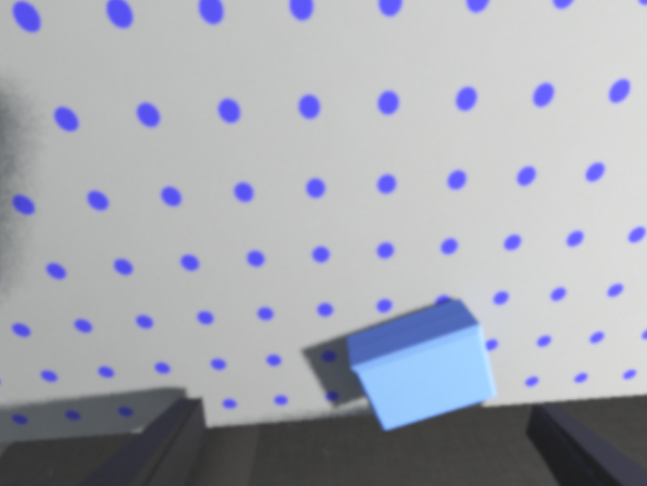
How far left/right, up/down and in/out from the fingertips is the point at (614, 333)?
right by 8.4 cm, then up by 2.3 cm, then forward by 1.3 cm
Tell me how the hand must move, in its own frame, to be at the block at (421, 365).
right by 1.4 cm, then up by 2.5 cm, then back by 0.8 cm
